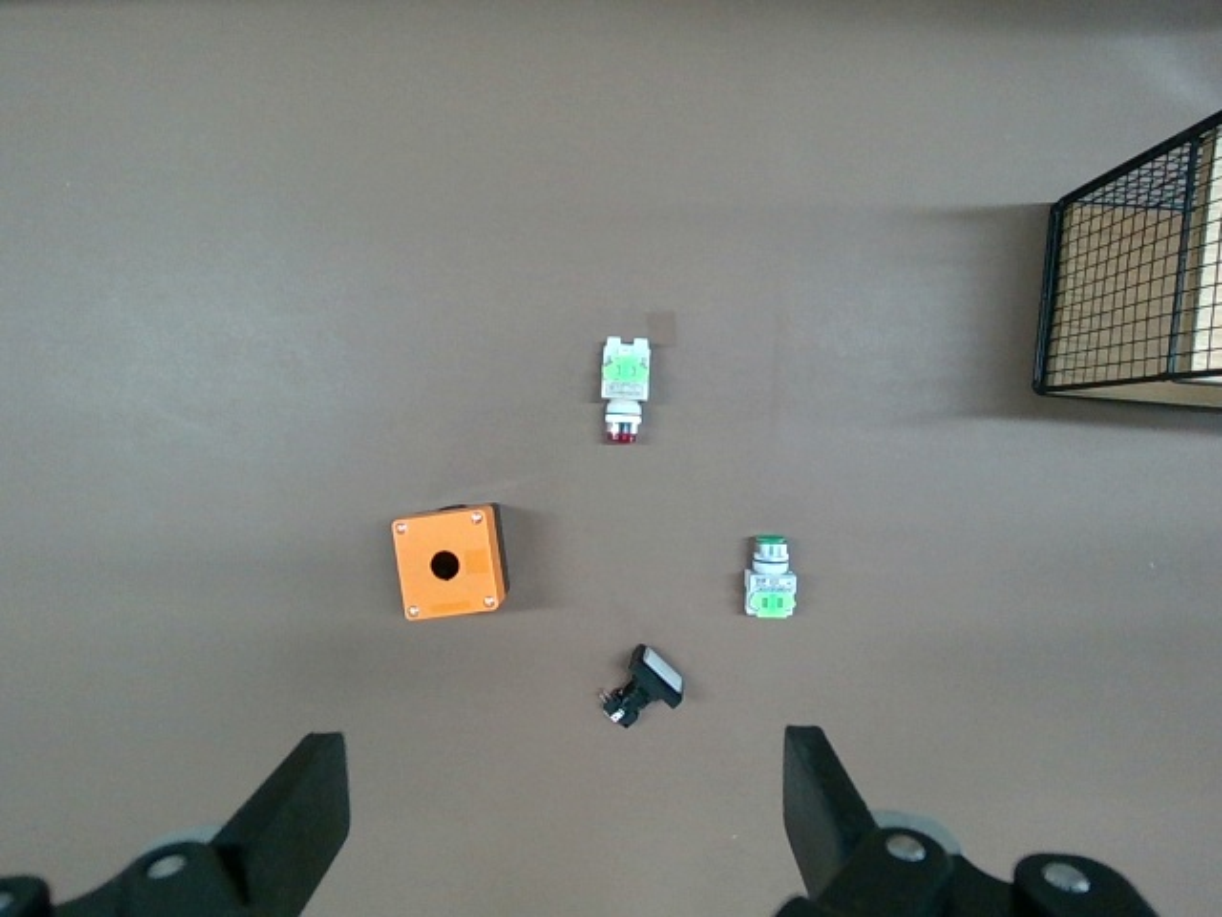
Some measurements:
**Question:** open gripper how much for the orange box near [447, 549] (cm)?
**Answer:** 7.8 cm

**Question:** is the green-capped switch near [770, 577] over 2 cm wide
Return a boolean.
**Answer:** true

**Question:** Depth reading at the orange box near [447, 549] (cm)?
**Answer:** 55.5 cm

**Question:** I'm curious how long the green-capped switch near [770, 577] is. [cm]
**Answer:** 6.5 cm

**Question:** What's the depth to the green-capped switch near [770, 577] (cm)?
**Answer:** 58.9 cm

